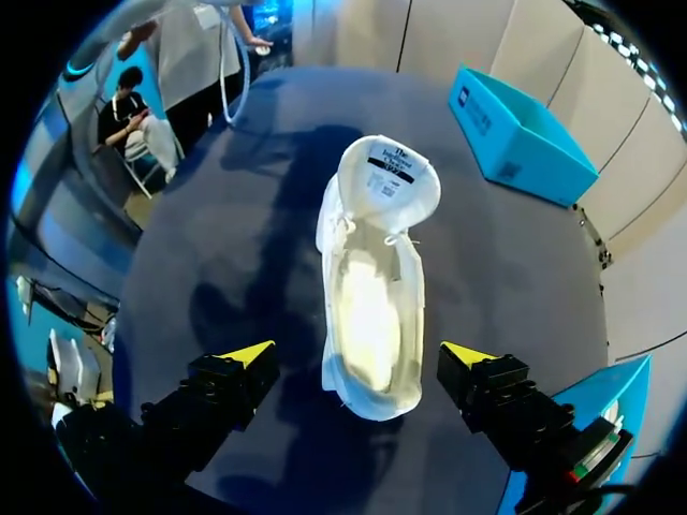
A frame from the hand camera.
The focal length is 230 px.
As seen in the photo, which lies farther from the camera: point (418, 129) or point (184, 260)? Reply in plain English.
Comparing point (184, 260) and point (418, 129), the more distant object is point (418, 129).

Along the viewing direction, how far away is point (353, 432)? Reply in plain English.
Seen from the camera, point (353, 432) lies at a depth of 0.197 metres.

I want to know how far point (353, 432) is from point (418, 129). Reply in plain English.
The direct distance between point (353, 432) and point (418, 129) works out to 0.547 metres.

